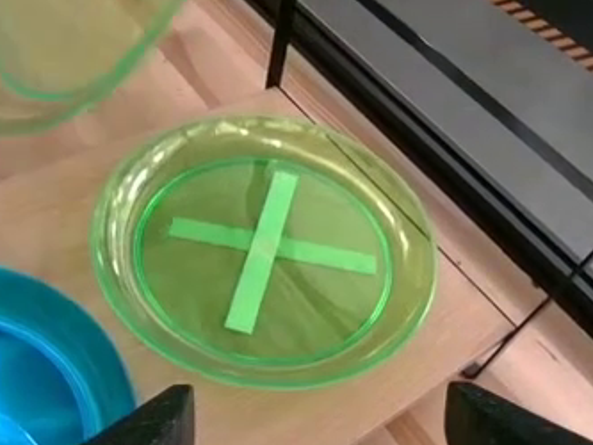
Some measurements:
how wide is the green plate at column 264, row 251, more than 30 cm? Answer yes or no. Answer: no
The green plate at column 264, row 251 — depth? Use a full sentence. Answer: The green plate at column 264, row 251 appears at a camera distance of 28 cm.
